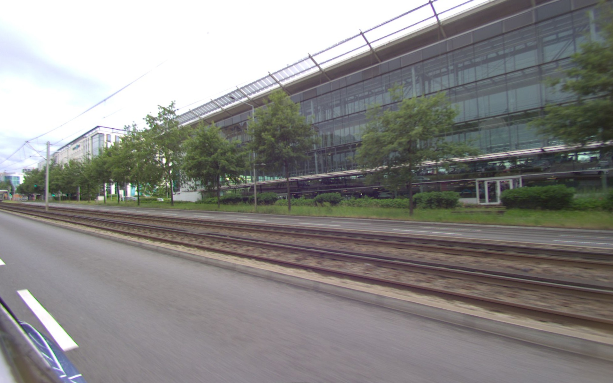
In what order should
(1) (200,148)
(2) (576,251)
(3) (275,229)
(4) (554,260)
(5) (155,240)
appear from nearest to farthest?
(4) (554,260) → (2) (576,251) → (5) (155,240) → (3) (275,229) → (1) (200,148)

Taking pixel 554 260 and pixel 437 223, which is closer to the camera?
pixel 554 260

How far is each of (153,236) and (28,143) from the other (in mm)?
31591

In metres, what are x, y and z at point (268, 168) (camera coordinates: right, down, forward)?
(-3.18, -2.12, 30.87)

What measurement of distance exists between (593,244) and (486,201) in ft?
83.4

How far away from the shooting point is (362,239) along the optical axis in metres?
9.67

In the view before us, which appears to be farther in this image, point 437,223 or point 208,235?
point 437,223

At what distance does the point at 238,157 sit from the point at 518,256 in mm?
36335

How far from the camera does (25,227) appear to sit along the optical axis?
16.1 metres

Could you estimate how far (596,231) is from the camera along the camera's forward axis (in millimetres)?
15073

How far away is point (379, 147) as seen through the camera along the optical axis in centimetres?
2191

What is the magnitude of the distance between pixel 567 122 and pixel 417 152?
9.13 meters

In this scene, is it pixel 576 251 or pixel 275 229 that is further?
pixel 275 229

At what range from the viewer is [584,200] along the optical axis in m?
21.1

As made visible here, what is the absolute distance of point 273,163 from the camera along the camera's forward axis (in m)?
32.6

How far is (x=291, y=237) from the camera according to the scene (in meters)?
11.3

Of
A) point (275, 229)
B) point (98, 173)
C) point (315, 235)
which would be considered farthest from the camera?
point (98, 173)

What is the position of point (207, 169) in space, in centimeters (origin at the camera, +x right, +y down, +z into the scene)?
(-1136, -240, 3817)

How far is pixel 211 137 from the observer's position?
121 ft

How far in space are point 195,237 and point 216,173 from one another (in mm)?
25059

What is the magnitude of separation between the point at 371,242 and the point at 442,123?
15888 millimetres

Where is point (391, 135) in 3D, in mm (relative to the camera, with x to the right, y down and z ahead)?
(5953, -3574, 21137)

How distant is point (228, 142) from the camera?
3698cm
